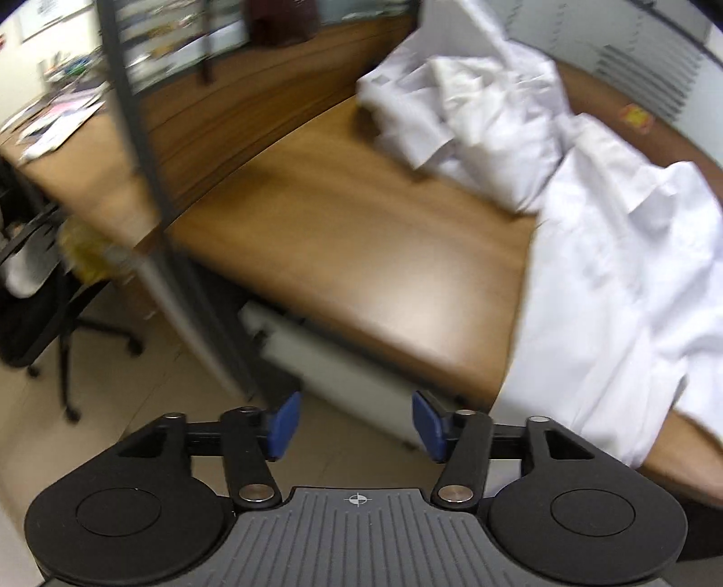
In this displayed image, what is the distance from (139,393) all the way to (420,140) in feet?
3.344

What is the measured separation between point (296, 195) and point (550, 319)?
0.239m

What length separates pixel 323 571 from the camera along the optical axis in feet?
0.133

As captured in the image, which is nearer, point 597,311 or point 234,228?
point 597,311

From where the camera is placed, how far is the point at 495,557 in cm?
4.1

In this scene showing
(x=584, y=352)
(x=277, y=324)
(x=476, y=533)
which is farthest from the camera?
(x=277, y=324)

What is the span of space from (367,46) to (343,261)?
386 millimetres

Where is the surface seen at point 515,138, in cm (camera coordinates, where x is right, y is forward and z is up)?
(16.2, 29.5, 18.3)

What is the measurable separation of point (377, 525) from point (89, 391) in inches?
48.43

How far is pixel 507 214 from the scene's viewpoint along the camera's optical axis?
0.997 feet

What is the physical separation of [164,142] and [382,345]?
243 mm

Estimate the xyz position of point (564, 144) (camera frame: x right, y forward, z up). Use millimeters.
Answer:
(257, 335, 215)

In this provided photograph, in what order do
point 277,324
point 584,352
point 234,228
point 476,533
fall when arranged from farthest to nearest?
point 277,324, point 234,228, point 584,352, point 476,533

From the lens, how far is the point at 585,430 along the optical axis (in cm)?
17.4

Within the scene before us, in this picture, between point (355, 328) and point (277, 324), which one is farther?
point (277, 324)

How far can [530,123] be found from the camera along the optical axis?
308 mm

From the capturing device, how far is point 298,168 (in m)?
0.318

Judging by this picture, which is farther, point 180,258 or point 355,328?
point 180,258

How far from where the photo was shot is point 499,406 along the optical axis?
0.676 feet

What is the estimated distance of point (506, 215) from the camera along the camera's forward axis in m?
0.303

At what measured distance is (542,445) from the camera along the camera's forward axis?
2.92 inches

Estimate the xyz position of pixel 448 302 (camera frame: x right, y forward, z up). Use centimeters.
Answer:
(6.3, 24.4, 0.8)

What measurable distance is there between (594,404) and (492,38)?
0.448 meters
